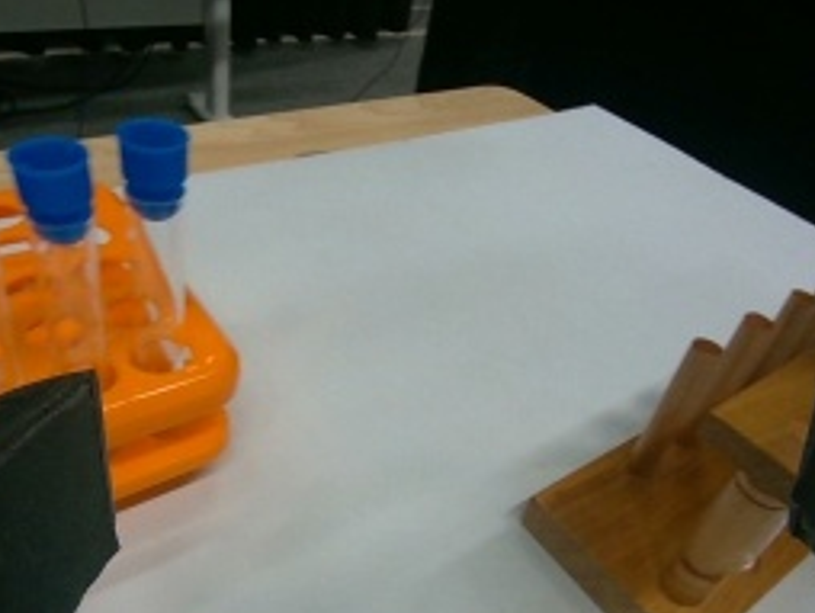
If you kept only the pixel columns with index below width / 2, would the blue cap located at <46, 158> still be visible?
yes
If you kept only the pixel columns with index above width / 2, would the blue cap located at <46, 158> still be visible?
no
